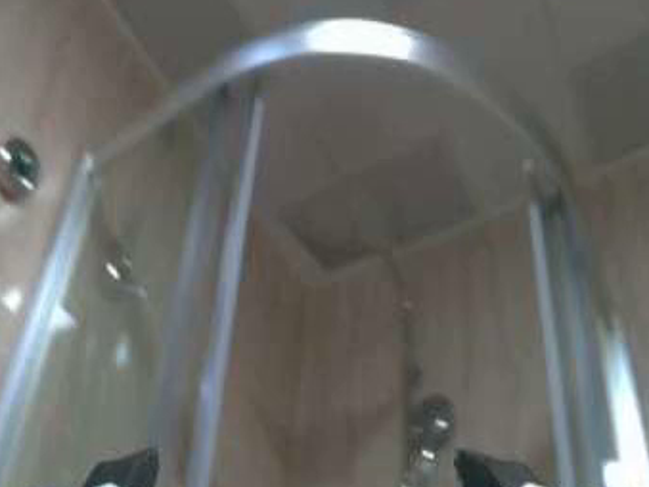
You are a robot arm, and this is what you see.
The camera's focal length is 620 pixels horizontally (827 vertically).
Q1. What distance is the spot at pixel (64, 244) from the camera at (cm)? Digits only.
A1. 117.8

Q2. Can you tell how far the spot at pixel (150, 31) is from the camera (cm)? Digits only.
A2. 151.5

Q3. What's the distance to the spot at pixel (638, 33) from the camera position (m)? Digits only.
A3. 1.402

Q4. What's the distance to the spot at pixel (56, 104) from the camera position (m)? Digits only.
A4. 1.286

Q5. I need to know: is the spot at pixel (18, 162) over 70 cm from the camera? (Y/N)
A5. Y

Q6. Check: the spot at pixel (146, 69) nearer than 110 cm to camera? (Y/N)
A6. N

